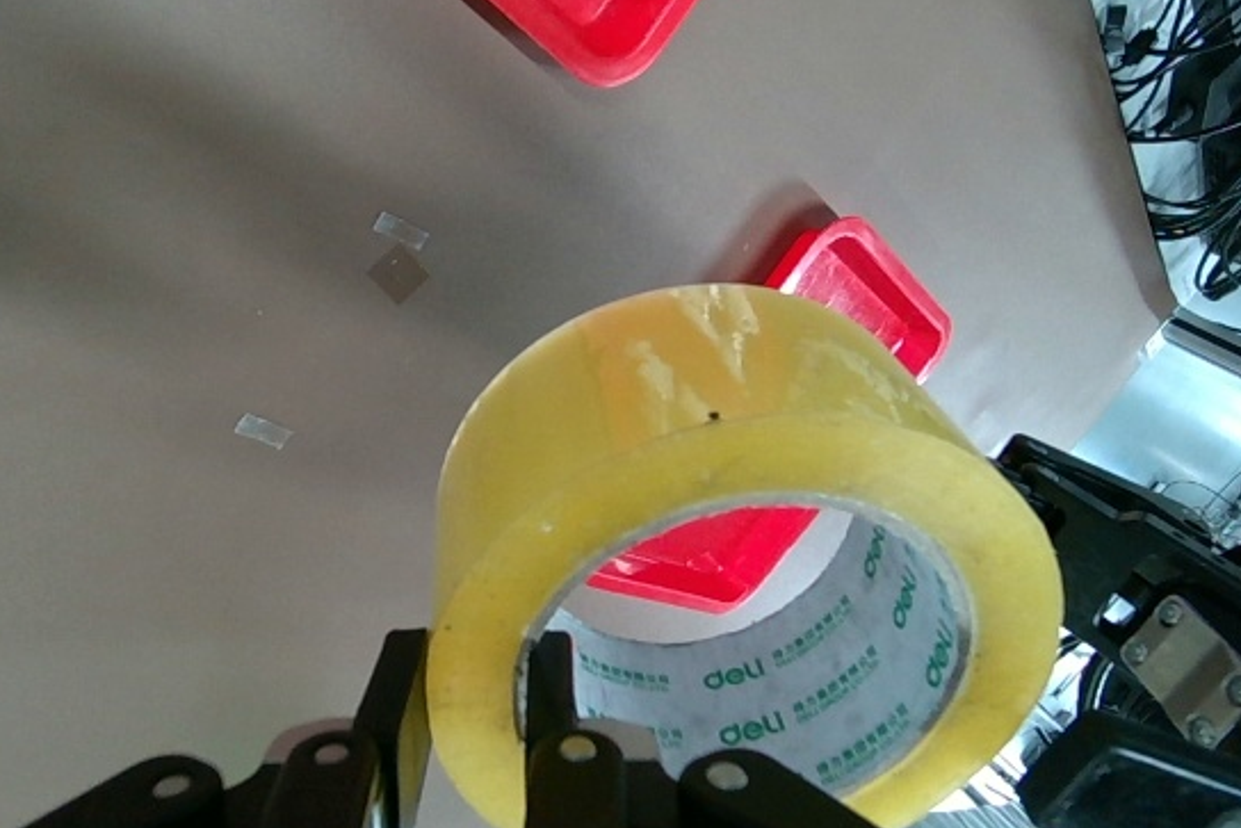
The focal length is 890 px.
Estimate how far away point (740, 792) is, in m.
0.10
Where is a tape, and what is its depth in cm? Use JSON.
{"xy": [671, 407], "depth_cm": 13.7}
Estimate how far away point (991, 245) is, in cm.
78.1
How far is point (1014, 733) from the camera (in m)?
0.17
